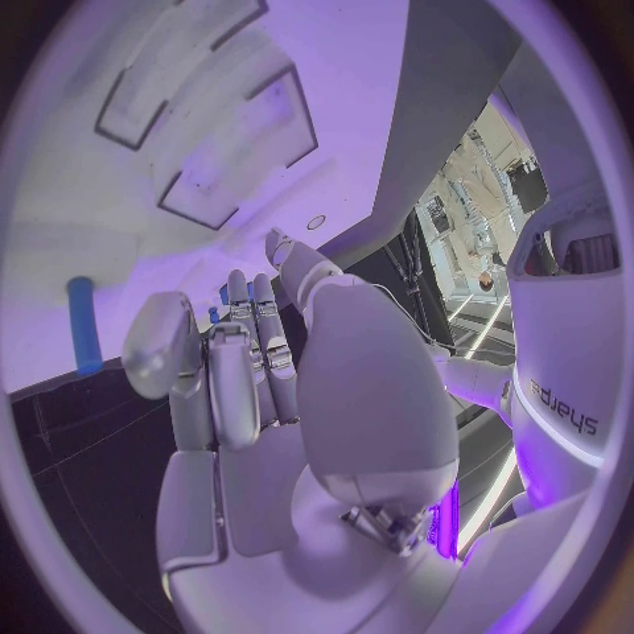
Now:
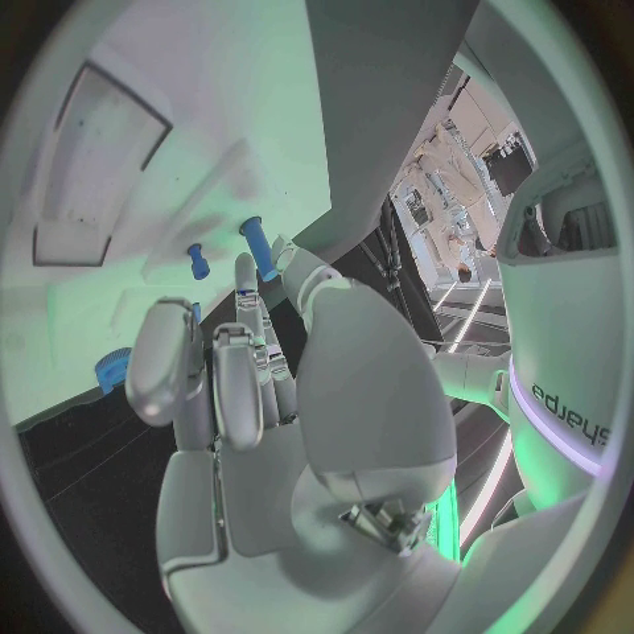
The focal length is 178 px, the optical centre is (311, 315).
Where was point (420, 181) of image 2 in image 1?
[443, 188]
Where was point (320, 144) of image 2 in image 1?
[374, 166]
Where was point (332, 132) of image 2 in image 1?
[384, 158]
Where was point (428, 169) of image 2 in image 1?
[451, 177]
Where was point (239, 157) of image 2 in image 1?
[321, 170]
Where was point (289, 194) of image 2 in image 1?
[343, 201]
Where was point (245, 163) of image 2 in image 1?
[323, 175]
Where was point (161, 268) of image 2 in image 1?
[235, 247]
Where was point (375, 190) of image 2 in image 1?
[406, 201]
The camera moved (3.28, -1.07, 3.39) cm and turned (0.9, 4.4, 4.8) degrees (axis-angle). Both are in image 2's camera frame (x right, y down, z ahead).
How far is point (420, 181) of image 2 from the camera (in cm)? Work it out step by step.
Same point in image 1: (443, 188)
Lens distortion: too large to triangulate
Depth ≈ 203.0 cm
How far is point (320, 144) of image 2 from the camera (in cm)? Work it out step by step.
Same point in image 1: (374, 166)
Lens distortion: too large to triangulate
Depth ≈ 11.3 cm
